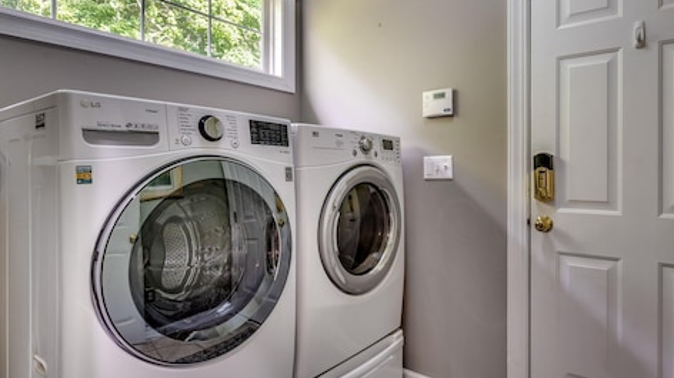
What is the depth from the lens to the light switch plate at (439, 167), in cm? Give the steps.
Opposite edges: (422, 167), (453, 167)
Actual span parallel to the image plane ≈ 14.1 cm
Span in the image = 453 - 422 = 31 px
Focal length ≈ 400 px
Depth = focal length * actual span / span in the image = 400 * 14.1 / 31 = 181.9 cm
